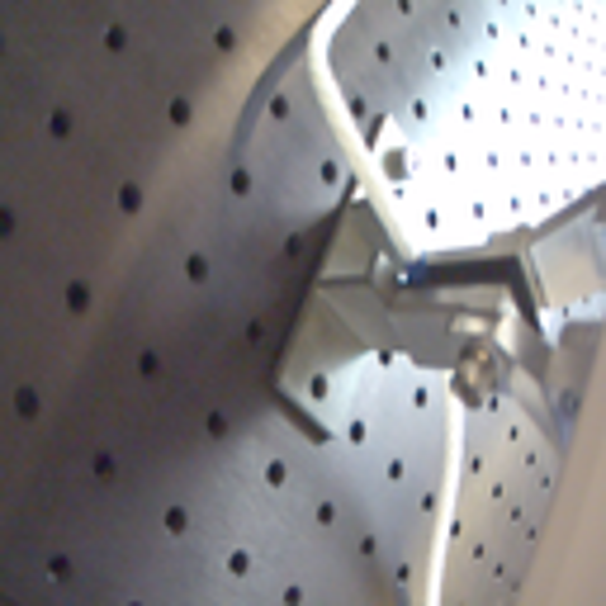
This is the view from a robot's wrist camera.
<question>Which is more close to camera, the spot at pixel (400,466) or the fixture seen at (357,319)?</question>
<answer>The fixture seen at (357,319)</answer>
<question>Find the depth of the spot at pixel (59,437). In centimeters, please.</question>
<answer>11.7 centimeters</answer>
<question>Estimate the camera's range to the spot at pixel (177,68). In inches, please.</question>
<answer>5.4 inches</answer>
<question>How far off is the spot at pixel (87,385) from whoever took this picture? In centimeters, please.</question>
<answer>12.2 centimeters</answer>
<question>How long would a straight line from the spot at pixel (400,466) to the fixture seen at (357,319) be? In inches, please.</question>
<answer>2.3 inches</answer>
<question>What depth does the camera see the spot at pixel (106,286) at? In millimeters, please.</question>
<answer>125 millimeters</answer>
